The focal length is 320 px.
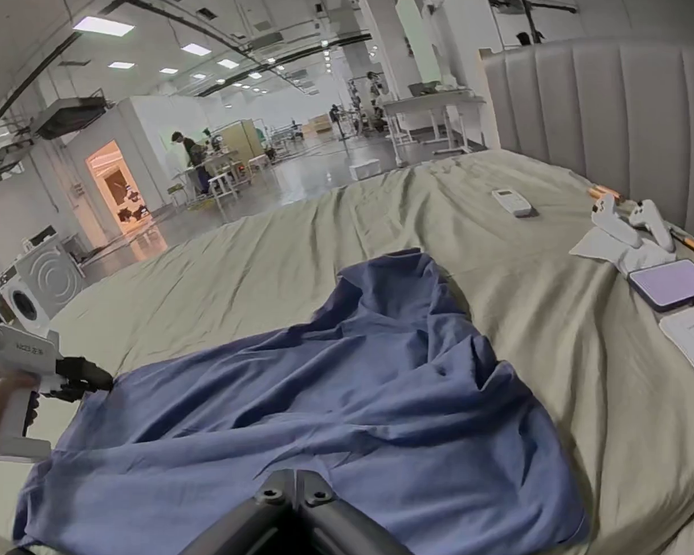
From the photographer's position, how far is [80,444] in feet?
0.970

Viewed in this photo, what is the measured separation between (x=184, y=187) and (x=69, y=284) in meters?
4.171

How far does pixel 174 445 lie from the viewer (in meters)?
0.271

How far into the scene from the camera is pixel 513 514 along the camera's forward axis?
0.528ft

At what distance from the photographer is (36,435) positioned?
0.342m

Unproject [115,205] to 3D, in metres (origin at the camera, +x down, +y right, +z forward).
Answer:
(-1.939, -5.264, 6.205)

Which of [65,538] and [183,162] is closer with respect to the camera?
[65,538]

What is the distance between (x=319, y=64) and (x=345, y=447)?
7.798 meters

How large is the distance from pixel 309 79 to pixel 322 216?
7.062 metres

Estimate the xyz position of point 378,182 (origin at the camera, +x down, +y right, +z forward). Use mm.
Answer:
(-308, 104, 1027)

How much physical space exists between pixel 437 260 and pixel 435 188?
0.392 m

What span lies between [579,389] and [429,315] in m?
0.177

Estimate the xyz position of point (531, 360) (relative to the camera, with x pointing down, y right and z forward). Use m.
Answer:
(0.073, 0.186, 0.285)

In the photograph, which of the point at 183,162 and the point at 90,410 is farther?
the point at 183,162

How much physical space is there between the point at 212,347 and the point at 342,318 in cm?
20.3

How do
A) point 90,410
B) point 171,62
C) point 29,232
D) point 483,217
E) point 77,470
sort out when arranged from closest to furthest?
1. point 77,470
2. point 90,410
3. point 483,217
4. point 29,232
5. point 171,62

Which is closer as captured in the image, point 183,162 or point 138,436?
point 138,436

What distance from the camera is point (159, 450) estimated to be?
268 mm

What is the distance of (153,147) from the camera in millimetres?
5856

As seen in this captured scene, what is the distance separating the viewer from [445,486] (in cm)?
19.1

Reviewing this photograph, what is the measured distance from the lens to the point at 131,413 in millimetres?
339

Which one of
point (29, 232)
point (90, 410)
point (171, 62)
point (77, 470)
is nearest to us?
point (77, 470)

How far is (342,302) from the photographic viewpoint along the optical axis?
1.385 ft
